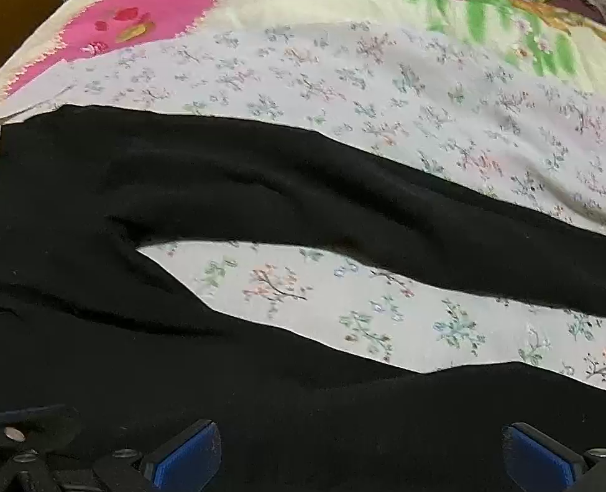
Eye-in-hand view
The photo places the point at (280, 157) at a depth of 44.6 cm.
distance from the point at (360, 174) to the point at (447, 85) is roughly 25.6 cm
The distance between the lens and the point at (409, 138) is 51.8 cm.
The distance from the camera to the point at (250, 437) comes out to 29.6 cm.
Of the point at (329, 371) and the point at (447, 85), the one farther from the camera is the point at (447, 85).
